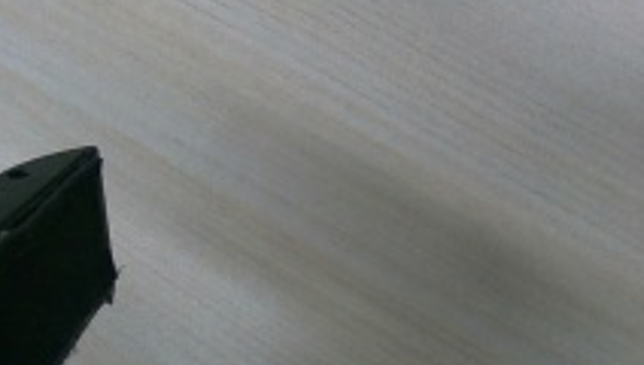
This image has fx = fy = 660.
[request] So how far away from us is point [156, 226] in this picture, in centimeters? Format: JSON
[reply] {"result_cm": 14.4}
[request] Find which of point [399, 326] and point [1, 354] lies farther from the camera. Format: JSON
[reply] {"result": "point [399, 326]"}
[request] Distance from camera to point [317, 171]: does it exceed 7 centimeters? Format: JSON
[reply] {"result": true}
[request] Check whether the distance from the camera to point [10, 89] exceeds 20 centimeters. Format: JSON
[reply] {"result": false}
[request] I'd like the distance from the camera to point [460, 153]. I need it in centimeters. Format: JSON
[reply] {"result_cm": 13.9}
[request] How far off is point [1, 68] from whoever took this picture, in centimeters? Format: JSON
[reply] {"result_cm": 14.6}
